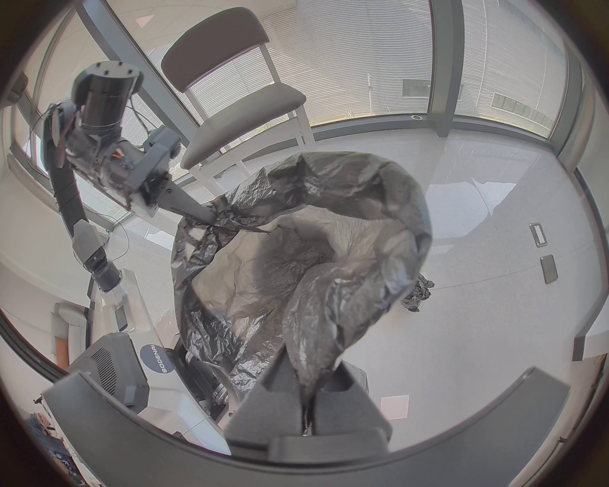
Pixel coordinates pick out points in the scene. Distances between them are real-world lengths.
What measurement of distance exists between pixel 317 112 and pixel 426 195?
2.451 ft

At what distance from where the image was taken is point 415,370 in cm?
35.8

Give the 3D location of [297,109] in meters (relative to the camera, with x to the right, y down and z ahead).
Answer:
(-0.013, -0.329, 0.332)

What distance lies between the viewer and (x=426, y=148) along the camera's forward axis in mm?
650

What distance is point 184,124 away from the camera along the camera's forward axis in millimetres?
708

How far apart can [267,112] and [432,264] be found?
0.655m

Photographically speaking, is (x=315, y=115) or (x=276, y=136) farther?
(x=315, y=115)

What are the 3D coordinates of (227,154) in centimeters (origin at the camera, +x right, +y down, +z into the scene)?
(-20.7, -24.3, 39.1)

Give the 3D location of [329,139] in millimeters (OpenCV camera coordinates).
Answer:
(154, -629, 875)

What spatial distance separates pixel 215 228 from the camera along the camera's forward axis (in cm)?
18.4

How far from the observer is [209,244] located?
7.07 inches

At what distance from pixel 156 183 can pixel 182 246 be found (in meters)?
0.075

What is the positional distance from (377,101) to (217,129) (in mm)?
878

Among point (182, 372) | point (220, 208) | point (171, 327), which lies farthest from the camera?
point (171, 327)

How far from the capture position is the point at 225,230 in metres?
0.184

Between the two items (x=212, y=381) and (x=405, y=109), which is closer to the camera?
(x=212, y=381)

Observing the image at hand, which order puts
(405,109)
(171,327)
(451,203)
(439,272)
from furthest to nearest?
1. (405,109)
2. (451,203)
3. (439,272)
4. (171,327)

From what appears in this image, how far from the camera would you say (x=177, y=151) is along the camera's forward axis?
0.156 meters

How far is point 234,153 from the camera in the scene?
1.292 feet

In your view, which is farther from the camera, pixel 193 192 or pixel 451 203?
pixel 193 192

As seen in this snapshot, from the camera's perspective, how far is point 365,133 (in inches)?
31.94

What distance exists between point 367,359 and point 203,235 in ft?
1.775

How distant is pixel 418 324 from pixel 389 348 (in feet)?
0.376
